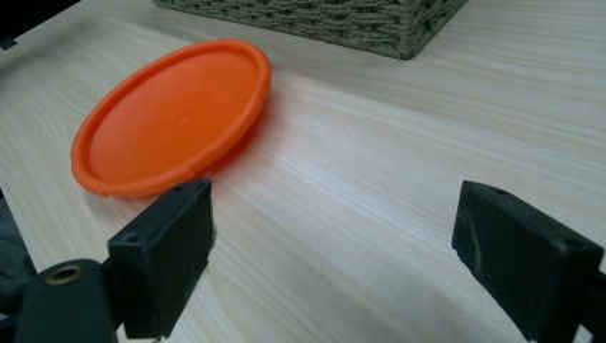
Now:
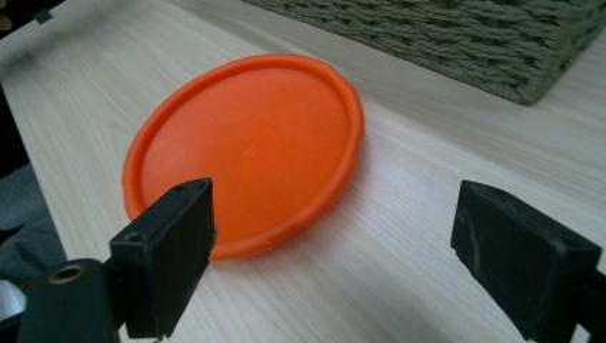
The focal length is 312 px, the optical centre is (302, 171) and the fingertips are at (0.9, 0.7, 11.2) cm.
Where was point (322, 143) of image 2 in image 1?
[243, 103]
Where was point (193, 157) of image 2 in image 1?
[137, 132]
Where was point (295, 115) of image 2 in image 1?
[221, 86]
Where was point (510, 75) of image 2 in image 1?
[388, 35]
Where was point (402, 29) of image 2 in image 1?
[308, 12]
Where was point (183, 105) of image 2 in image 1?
[129, 93]
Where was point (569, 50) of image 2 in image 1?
[425, 11]
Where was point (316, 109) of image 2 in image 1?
[238, 78]
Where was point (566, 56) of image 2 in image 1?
[427, 18]
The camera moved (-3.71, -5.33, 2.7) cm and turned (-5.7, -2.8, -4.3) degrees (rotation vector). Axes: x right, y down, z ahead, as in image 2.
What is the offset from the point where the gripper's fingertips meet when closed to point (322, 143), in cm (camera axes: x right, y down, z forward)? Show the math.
Match in image 1: (243, 103)
Lens distortion: small
Without the rotation = (243, 103) rotated by (5.7, 2.8, 4.3) degrees = (264, 67)
Parallax in y = 67 - 143 = -76 px
Pixels from centre = 67 - 171 = -104 px
Depth = (focal length * move down - pixels from centre * move ahead) / parallax = (312 * (-5.33) - (-104) * 2.7) / (-76) = (-1662.96 - (-280.8)) / (-76) = -1382.16 / (-76) = 18.2 cm
Right of the camera = (x - centre x) * depth / focal length = (322 - 302) * 18.2 / 312 = 1.2 cm
Down from the camera = (y - centre y) * depth / focal length = (143 - 171) * 18.2 / 312 = -1.6 cm
Offset = (right, down, depth) - fingertips = (1.2, -1.6, 18.2) - (0.9, 0.7, 11.2) = (0.3, -2.3, 7.0) cm
Between the fingers? no
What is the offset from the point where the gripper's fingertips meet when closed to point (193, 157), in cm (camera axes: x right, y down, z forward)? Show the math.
Match in image 1: (137, 132)
Lens distortion: small
Without the rotation = (137, 132) rotated by (5.7, 2.8, 4.3) degrees = (158, 90)
Parallax in y = 90 - 157 = -67 px
Pixels from centre = 90 - 171 = -81 px
Depth = (focal length * move down - pixels from centre * move ahead) / parallax = (312 * (-5.33) - (-81) * 2.7) / (-67) = (-1662.96 - (-218.7)) / (-67) = -1444.26 / (-67) = 21.6 cm
Right of the camera = (x - centre x) * depth / focal length = (193 - 302) * 21.6 / 312 = -7.5 cm
Down from the camera = (y - centre y) * depth / focal length = (157 - 171) * 21.6 / 312 = -1.0 cm
Offset = (right, down, depth) - fingertips = (-7.5, -1.0, 21.6) - (0.9, 0.7, 11.2) = (-8.4, -1.7, 10.4) cm
Between the fingers? no
